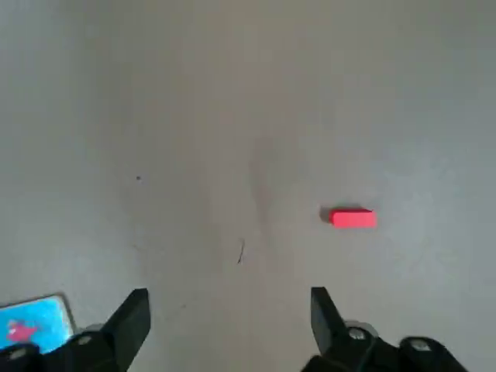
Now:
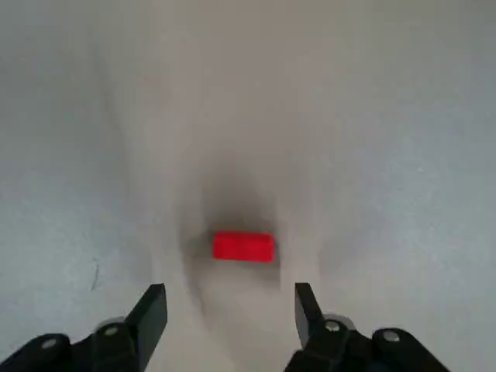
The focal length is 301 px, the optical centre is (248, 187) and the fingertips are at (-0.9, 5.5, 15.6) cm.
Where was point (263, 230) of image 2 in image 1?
[365, 206]
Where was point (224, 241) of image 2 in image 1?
[338, 216]
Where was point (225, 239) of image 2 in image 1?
[339, 214]
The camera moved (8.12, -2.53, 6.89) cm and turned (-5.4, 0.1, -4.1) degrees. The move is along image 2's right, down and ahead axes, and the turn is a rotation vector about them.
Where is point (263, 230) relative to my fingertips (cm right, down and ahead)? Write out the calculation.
In image 1: (365, 206)
Lens distortion: small
With the camera's turn undone = (365, 206) rotated by (5.4, -0.1, 4.1) degrees = (363, 186)
Parallax in x = 363 - 263 = 100 px
Pixels from centre = 363 - 248 = 115 px
Depth = (focal length · move right - pixels from centre · move ahead) / parallax = (301 · 8.12 - 115 · 6.89) / 100 = (2444.12 - 792.35) / 100 = 1651.77 / 100 = 16.5 cm
Right of the camera = (x - centre x) · depth / focal length = (263 - 248) · 16.5 / 301 = 0.8 cm
Down from the camera = (y - centre y) · depth / focal length = (230 - 187) · 16.5 / 301 = 2.4 cm
Offset = (right, down, depth) - fingertips = (0.8, 2.4, 16.5) - (-0.9, 5.5, 15.6) = (1.7, -3.1, 0.9) cm
Between the fingers? no
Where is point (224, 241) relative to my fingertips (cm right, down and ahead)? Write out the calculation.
In image 1: (338, 216)
Lens distortion: small
With the camera's turn undone = (338, 216) rotated by (5.4, -0.1, 4.1) degrees = (336, 194)
Parallax in x = 336 - 224 = 112 px
Pixels from centre = 336 - 248 = 88 px
Depth = (focal length · move right - pixels from centre · move ahead) / parallax = (301 · 8.12 - 88 · 6.89) / 112 = (2444.12 - 606.32) / 112 = 1837.8 / 112 = 16.4 cm
Right of the camera = (x - centre x) · depth / focal length = (224 - 248) · 16.4 / 301 = -1.3 cm
Down from the camera = (y - centre y) · depth / focal length = (241 - 187) · 16.4 / 301 = 2.9 cm
Offset = (right, down, depth) - fingertips = (-1.3, 2.9, 16.4) - (-0.9, 5.5, 15.6) = (-0.4, -2.6, 0.8) cm
Between the fingers? no
